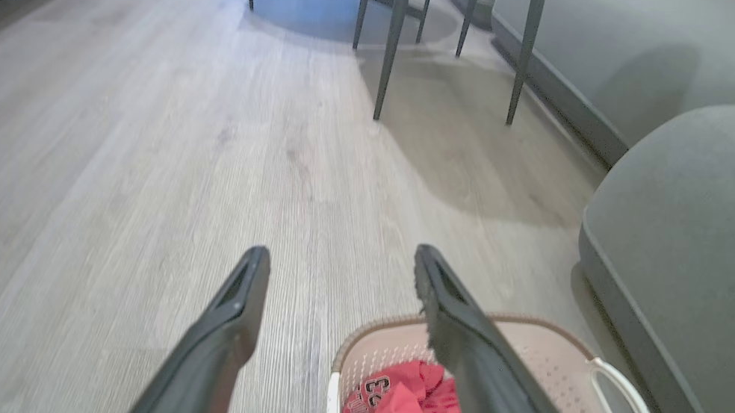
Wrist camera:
[request] For the log: distance between pixel x=654, y=358 and the basket located at x=547, y=371? Measure in inches. Number only.
[reply] 5.9
[request] Depth-wise, pixel x=28, y=303 or pixel x=153, y=137: which comes first?
[reply] pixel x=28, y=303
[request] Please tell me the depth of pixel x=640, y=301 as seen from the camera. Measure in inches. Number only.
[reply] 19.2
[request] Depth to the basket located at x=547, y=371, please. Measure in inches. Number only.
[reply] 17.4
[request] Looking at this photo, what's the depth of pixel x=346, y=401? Measure in inches. Number only.
[reply] 16.9
[request] From this vantage point, how far off is pixel x=296, y=188? Measure in inches. Number only.
[reply] 30.1
[request] For the log: distance between pixel x=28, y=303 and pixel x=640, y=301? Measure in inches. Number only.
[reply] 34.9
[request] Is pixel x=453, y=42 less than 45 in away from where the picture was taken? Return a boolean.
[reply] False
